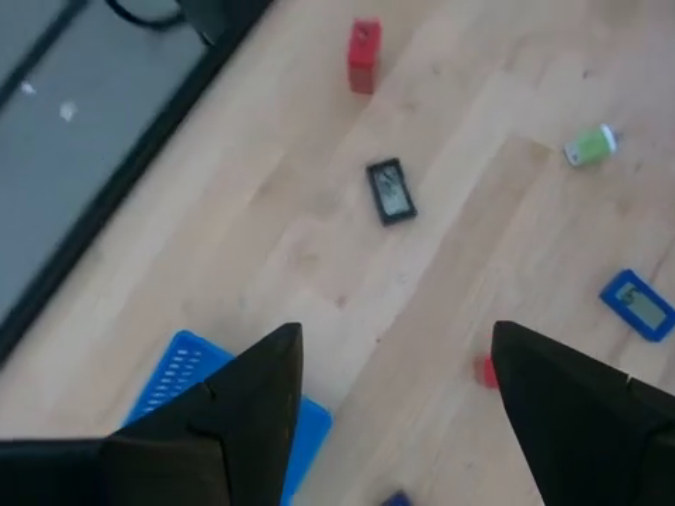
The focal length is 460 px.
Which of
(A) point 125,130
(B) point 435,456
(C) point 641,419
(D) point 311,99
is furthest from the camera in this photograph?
(A) point 125,130

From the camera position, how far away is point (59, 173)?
144.4 centimetres

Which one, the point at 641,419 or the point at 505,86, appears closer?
the point at 641,419

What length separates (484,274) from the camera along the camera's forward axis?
0.433m

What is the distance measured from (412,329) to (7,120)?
5.361 ft

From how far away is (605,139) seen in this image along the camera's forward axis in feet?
1.380

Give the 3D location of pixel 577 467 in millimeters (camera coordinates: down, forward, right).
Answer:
(34, 71, 39)

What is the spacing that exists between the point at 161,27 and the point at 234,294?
1.396 meters

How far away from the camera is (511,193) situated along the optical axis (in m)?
0.446

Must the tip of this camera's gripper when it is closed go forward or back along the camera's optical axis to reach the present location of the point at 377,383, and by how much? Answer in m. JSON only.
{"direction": "forward", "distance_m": 0.314}

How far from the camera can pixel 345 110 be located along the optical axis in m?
0.480

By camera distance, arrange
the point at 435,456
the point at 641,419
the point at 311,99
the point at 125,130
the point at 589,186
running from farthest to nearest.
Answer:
1. the point at 125,130
2. the point at 311,99
3. the point at 589,186
4. the point at 435,456
5. the point at 641,419

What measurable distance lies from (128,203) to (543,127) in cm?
43.5

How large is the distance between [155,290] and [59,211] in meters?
1.184

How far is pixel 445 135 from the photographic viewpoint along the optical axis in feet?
1.525

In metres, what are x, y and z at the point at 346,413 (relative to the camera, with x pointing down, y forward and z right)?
(0.149, 0.419, 0.009)

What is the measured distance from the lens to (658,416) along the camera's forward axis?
0.195 feet

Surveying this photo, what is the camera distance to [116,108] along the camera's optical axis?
1473 millimetres

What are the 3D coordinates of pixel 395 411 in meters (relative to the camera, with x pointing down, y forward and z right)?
(0.146, 0.416, 0.054)

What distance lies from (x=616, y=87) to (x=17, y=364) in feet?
2.185

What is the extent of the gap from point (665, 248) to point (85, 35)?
175.4cm

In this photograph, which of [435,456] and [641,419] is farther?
[435,456]

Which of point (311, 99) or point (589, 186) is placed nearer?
point (589, 186)

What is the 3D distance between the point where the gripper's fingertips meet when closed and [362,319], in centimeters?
32.9

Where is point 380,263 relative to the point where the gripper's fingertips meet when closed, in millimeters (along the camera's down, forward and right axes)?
(-10, 336, 28)

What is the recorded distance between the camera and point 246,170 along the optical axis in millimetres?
476

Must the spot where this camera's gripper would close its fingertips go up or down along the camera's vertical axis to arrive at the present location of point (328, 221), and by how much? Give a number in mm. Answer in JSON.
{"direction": "up", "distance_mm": 52}
